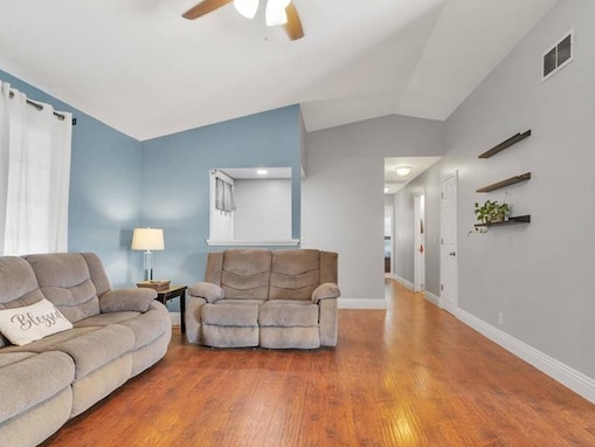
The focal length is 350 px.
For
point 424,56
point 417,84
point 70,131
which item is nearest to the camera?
point 70,131

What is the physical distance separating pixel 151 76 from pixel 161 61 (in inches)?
10.2

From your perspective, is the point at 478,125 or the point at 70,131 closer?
the point at 70,131

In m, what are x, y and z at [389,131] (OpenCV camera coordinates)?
(1.47, -1.47, 5.73)

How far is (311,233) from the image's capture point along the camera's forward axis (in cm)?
573

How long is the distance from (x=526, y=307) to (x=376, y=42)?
2.79 m

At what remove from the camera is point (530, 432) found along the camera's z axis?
197 cm

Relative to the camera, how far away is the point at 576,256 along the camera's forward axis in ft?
8.37

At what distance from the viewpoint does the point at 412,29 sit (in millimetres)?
3276

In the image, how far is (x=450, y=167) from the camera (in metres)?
5.24

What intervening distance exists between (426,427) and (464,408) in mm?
395

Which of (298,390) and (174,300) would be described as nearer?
(298,390)

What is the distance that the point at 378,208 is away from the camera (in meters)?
5.66

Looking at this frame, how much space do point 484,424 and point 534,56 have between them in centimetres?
297

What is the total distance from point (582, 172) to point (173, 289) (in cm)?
376

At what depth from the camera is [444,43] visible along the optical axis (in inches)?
140

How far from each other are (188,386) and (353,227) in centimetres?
375

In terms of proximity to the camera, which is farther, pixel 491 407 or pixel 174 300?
pixel 174 300

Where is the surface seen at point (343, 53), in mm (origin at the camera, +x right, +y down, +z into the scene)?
(442, -1659, 3495)

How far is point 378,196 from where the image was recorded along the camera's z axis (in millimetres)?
5676

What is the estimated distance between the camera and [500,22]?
315 centimetres

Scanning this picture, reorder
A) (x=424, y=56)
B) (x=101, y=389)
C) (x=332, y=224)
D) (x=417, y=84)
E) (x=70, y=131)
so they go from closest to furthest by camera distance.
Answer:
1. (x=101, y=389)
2. (x=70, y=131)
3. (x=424, y=56)
4. (x=417, y=84)
5. (x=332, y=224)

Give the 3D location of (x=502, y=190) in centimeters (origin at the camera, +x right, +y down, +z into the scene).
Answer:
(208, -34, 366)
